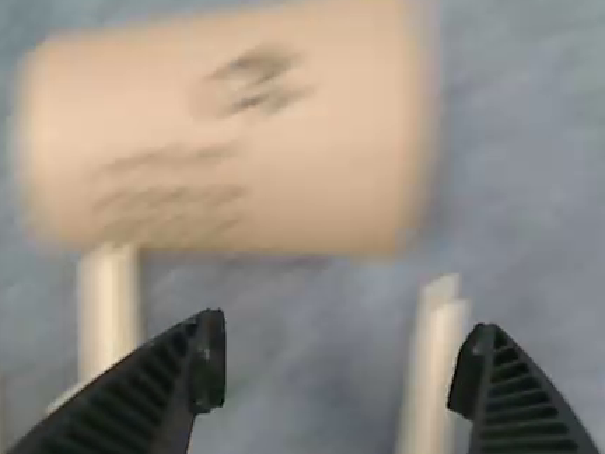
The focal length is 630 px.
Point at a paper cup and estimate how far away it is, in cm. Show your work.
Pixel: (226, 117)
Opposite edges: (221, 250), (227, 12)
Apparent span = √((227 − 221)² + (250 − 12)²) = 238 px
Real span ≈ 5.8 cm
Depth = focal length × real span / apparent span = 630 × 5.8 / 238 = 15.4 cm
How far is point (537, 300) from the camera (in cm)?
21.3
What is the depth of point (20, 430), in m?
0.18
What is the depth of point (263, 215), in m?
0.15
